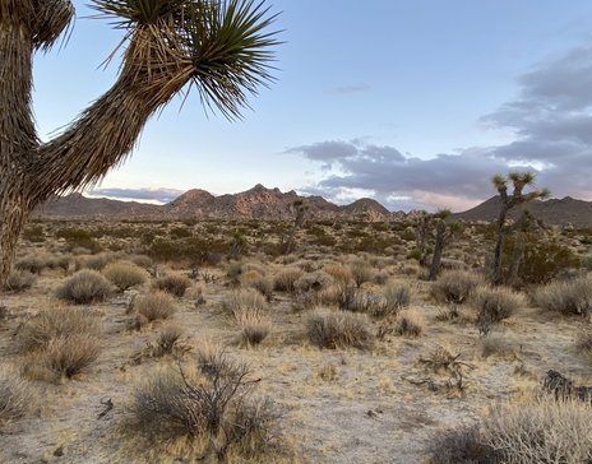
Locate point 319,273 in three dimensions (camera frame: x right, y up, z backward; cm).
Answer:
(73, -133, -1564)

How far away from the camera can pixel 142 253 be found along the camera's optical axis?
72.3 ft

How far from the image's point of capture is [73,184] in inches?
125

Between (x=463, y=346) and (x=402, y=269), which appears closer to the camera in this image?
(x=463, y=346)

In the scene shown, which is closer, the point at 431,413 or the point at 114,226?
the point at 431,413

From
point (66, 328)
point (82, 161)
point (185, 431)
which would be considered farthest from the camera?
point (66, 328)

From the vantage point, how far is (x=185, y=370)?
6.82 metres

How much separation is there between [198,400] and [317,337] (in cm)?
407

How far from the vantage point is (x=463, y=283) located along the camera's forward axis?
43.9ft

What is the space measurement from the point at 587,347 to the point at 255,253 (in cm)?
1738

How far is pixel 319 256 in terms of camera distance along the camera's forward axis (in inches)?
906

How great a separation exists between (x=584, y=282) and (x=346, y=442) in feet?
31.0

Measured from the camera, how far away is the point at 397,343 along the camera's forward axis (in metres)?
9.03

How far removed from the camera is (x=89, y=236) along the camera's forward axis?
29.3m

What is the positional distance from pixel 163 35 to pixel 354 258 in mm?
18709

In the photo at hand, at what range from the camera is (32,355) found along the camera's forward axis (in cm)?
717

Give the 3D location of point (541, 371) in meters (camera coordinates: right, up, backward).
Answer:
(3.75, -2.14, -7.63)

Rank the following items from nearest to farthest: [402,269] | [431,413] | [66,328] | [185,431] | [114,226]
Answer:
[185,431] < [431,413] < [66,328] < [402,269] < [114,226]

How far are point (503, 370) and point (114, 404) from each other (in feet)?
18.7

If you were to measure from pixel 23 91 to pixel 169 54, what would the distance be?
100 cm

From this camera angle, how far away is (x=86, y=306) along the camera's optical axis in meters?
11.6

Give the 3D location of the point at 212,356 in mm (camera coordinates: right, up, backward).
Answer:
(-1180, -1738, -6785)

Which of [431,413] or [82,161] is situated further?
[431,413]
